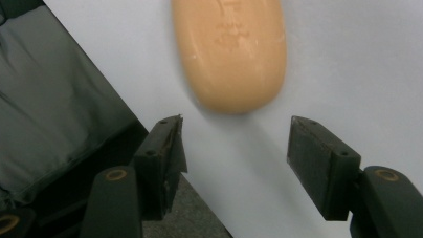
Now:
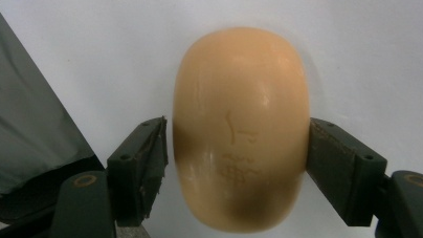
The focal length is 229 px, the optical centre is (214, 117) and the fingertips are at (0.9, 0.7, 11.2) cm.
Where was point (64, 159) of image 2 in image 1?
[75, 147]
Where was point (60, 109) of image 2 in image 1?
[70, 85]
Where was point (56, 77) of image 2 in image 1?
[73, 22]
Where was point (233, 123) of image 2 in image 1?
out of view
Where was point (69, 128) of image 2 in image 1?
[79, 107]
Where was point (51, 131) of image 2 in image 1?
[63, 112]
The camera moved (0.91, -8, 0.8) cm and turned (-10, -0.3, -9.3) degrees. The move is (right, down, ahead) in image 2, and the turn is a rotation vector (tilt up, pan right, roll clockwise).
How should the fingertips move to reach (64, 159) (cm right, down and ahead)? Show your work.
Match in image 1: (75, 147)
Lens distortion: small
Corrected for the turn = (75, 147) rotated by (10, 0.3, 9.3) degrees = (77, 84)
Disparity in y = 84 − 159 = -75 px
Pixels from centre = 84 − 117 = -33 px
Depth = (focal length × move down − pixels from centre × move ahead) ÷ disparity = (229 × (-8) − (-33) × 0.8) ÷ (-75) = (-1832 − (-26.4)) ÷ (-75) = -1805.6 ÷ (-75) = 24.1 cm
Right of the camera ≈ -16.0 cm
Down from the camera ≈ 4.5 cm
From the fingertips = (right, down, depth) − fingertips = (-16.0, 4.5, 24.1) − (0.9, 0.7, 11.2) = (-16.9, 3.8, 12.9) cm
Between the fingers? no
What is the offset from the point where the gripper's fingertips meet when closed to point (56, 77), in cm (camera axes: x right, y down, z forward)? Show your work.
Match in image 1: (73, 22)
Lens distortion: small
Corrected for the turn = (73, 22) rotated by (10, 0.3, 9.3) degrees = (82, -53)
Disparity in y = -53 − 77 = -130 px
Pixels from centre = -53 − 117 = -170 px
Depth = (focal length × move down − pixels from centre × move ahead) ÷ disparity = (229 × (-8) − (-170) × 0.8) ÷ (-130) = (-1832 − (-136)) ÷ (-130) = -1696 ÷ (-130) = 13.0 cm
Right of the camera = (x − centre x) × depth ÷ focal length = (56 − 214) × 13.0 ÷ 229 = -9.0 cm
Down from the camera = (y − centre y) × depth ÷ focal length = (77 − 117) × 13.0 ÷ 229 = -2.3 cm
From the fingertips = (right, down, depth) − fingertips = (-9.0, -2.3, 13.0) − (0.9, 0.7, 11.2) = (-9.9, -3.0, 1.8) cm
Between the fingers? no
